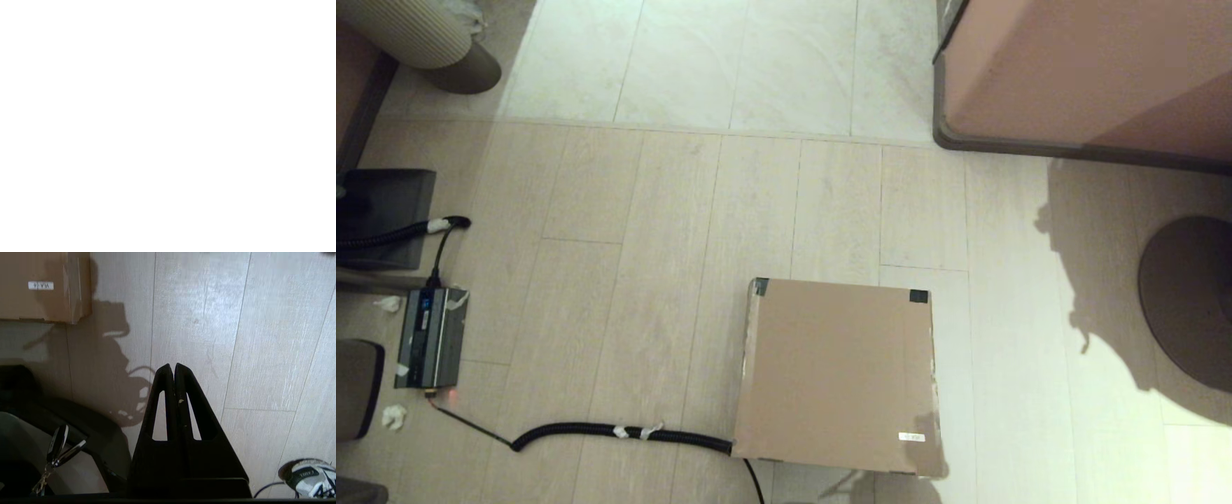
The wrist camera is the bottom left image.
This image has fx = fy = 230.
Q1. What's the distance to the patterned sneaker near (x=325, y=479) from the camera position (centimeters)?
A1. 65cm

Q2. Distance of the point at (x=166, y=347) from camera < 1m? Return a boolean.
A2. true

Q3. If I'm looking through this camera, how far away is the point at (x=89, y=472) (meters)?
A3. 0.40m

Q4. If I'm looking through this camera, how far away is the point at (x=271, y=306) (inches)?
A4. 22in

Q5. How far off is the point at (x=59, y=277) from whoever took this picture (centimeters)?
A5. 35cm

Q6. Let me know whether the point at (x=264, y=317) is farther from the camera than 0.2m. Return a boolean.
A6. true

